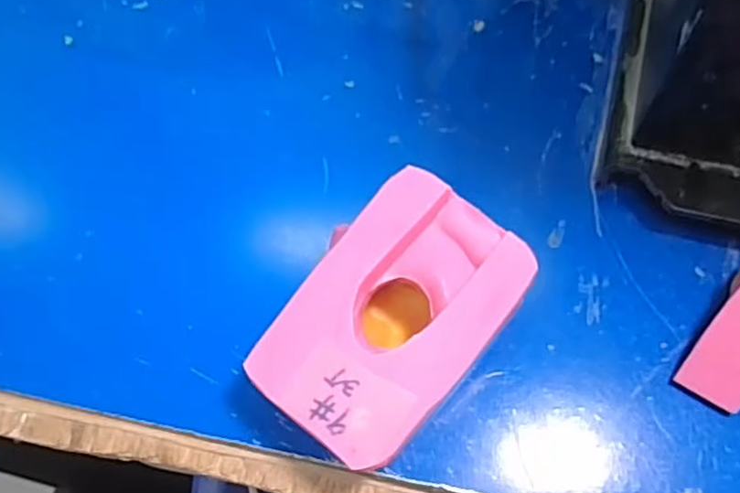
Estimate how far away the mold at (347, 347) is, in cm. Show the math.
Endpoints: (475, 207), (306, 434)
Real span: about 7.7 cm
Span in the image = sqrt((475 - 306)^2 + (434 - 207)^2) = 283 px
Focal length: about 680 px
Depth = focal length * real span / span in the image = 680 * 7.7 / 283 = 18.5 cm
